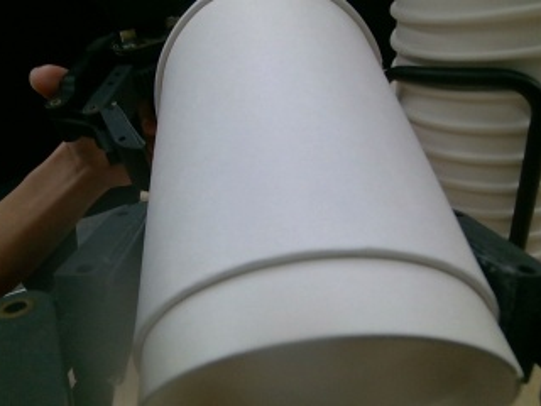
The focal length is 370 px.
- hey which is further back, pixel (511, 225) or pixel (330, 151)
- Pixel (511, 225).
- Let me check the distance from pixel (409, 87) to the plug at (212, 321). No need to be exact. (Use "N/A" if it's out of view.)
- N/A
- Point to any cup, then give the depth in millimetres. (Use "N/A" if it's out of view.)
- (300, 220), 53 mm
- does the camera sit more than 300 mm from pixel (438, 100)
Yes or no?
- No.
